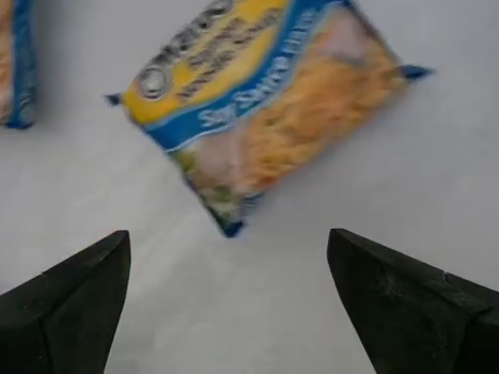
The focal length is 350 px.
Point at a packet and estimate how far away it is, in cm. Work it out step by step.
Pixel: (275, 74)
Edge pixels: (203, 11), (323, 148)
Size in pixels = sqrt((323 - 203)**2 + (148 - 11)**2) = 182 px
Actual size ~ 9.6 cm
Depth = focal length * actual size / size in pixels = 350 * 9.6 / 182 = 18.5 cm
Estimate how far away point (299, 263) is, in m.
0.205
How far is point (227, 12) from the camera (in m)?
0.181
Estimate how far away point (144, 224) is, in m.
0.232
